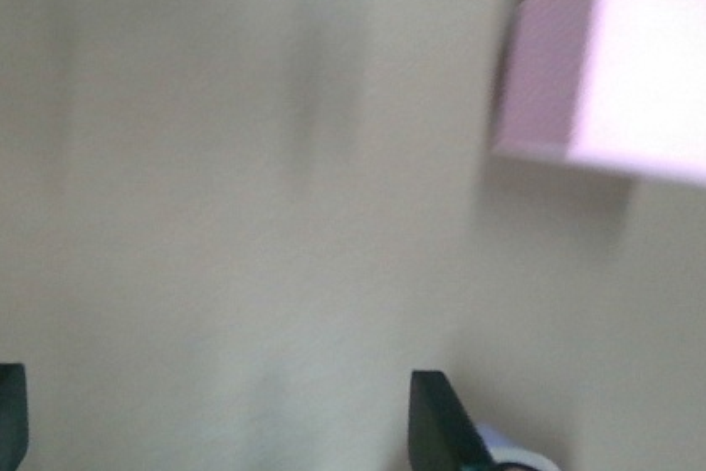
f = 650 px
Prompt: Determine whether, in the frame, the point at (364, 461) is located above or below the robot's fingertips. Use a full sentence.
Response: The point at (364, 461) appears below the robot's fingertips in the frame.

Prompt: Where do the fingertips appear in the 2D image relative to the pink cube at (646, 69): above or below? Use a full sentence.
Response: The fingertips appear below the pink cube at (646, 69) in the 2D image.

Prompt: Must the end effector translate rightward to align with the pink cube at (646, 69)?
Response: Yes.

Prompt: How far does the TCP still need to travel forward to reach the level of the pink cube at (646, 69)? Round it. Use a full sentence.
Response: The fingertips would come level with the pink cube at (646, 69) after a forward move of 4 cm.

